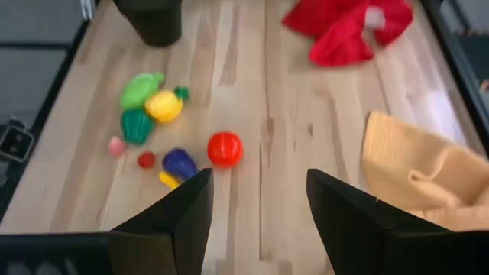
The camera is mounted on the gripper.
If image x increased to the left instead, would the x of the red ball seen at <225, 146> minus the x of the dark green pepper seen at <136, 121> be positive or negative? negative
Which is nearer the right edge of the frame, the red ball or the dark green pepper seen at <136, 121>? the red ball
